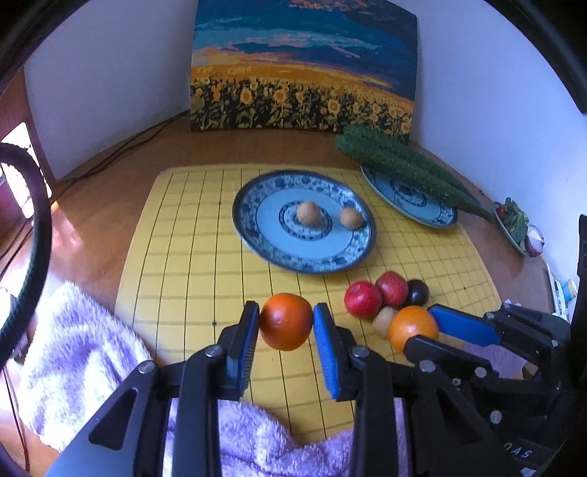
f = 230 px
Operator: From this vantage point, how far off is the spot at pixel <245, 288>?
Robot: 7.1 inches
Operator: From this vantage point, how far off is the spot at pixel <247, 410>?
Robot: 4.6 inches
Operator: From this vantage point, how far off is the spot at pixel <323, 347>?
Robot: 3.6 inches
Operator: From this vantage point, how far off is the spot at pixel <198, 267>?
Robot: 7.4 inches
Operator: From this vantage point, how far off is the spot at pixel <352, 244>?
Robot: 8.6 inches
Operator: From this vantage point, how far off is the spot at pixel <230, 104>?
Robot: 13.2 inches
Operator: depth from camera for the spot at pixel <393, 350>
Robot: 6.4 inches
